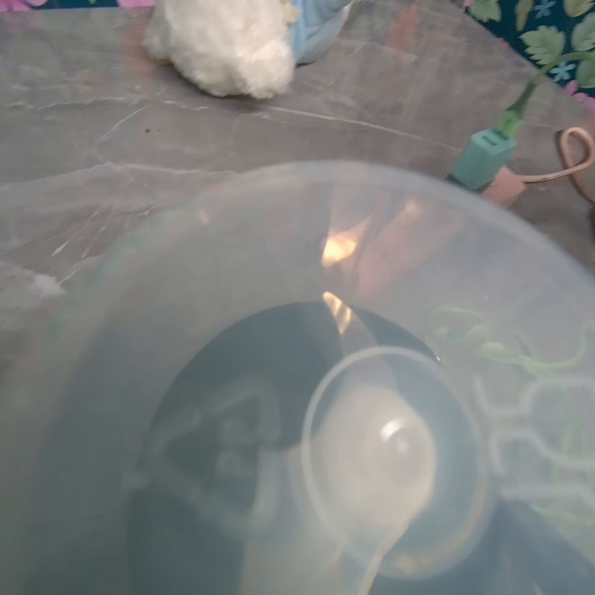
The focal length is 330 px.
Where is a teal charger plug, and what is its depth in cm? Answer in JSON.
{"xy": [489, 149], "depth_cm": 26.3}
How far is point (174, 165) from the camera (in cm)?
27.7
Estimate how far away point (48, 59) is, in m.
0.31
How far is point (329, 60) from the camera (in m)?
0.42
